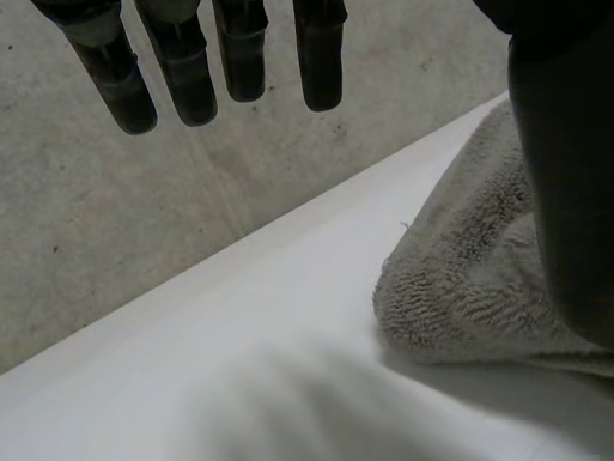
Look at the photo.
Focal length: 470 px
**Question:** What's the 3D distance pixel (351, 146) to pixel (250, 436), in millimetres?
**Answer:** They're about 544 mm apart.

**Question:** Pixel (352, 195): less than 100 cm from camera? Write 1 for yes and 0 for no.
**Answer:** 1

